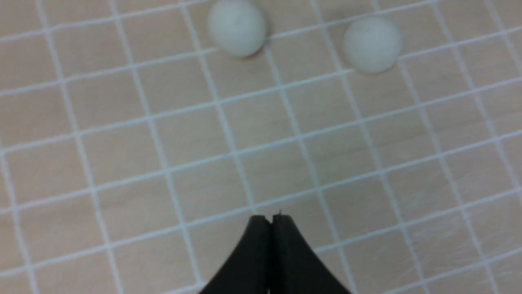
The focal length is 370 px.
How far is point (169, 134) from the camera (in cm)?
24.8
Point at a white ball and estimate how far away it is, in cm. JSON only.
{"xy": [372, 46], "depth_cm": 24.0}
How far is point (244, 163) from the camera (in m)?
0.250
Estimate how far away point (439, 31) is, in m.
0.288
